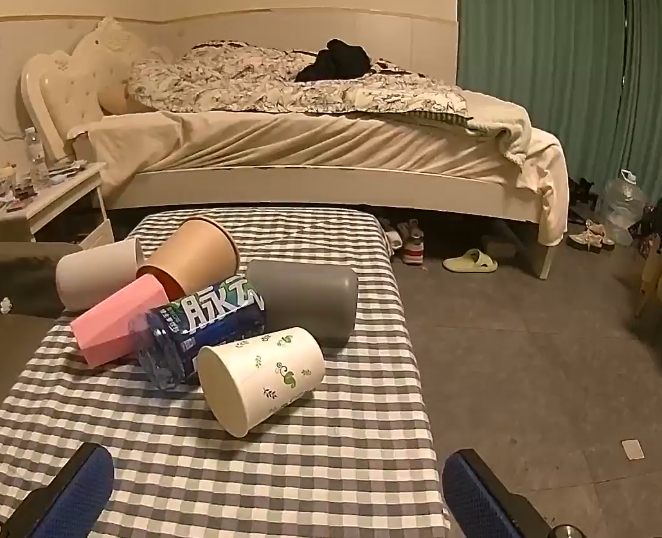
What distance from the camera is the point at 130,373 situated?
0.325 m

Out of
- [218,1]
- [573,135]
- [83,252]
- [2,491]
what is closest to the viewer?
[2,491]

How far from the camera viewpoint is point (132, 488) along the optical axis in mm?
224

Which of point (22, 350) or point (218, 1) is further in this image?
point (218, 1)

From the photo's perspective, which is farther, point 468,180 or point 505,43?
point 505,43

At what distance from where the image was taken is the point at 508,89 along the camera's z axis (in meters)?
2.609

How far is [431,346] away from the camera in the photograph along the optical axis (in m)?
1.156

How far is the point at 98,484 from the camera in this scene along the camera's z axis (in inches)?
3.16

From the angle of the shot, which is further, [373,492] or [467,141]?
[467,141]

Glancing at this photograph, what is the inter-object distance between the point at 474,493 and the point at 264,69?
2.019 m

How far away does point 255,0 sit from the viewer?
2305 millimetres

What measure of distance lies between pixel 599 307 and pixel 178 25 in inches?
121.14

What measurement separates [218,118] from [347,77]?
78.5 cm

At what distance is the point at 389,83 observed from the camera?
169.6 centimetres

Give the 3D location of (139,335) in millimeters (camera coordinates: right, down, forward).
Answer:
(-157, 51, 296)

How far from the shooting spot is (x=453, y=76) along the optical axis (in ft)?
8.403

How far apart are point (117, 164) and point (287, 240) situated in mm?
1127

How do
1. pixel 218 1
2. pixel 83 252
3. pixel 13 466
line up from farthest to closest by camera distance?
pixel 218 1 > pixel 83 252 > pixel 13 466

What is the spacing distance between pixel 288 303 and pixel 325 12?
272.8cm

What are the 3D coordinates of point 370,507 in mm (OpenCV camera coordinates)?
(31, 158, 231)

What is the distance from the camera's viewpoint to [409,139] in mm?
1340

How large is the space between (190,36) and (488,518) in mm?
3103

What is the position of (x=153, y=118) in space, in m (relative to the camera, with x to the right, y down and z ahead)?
(-0.654, -0.606, 1.345)
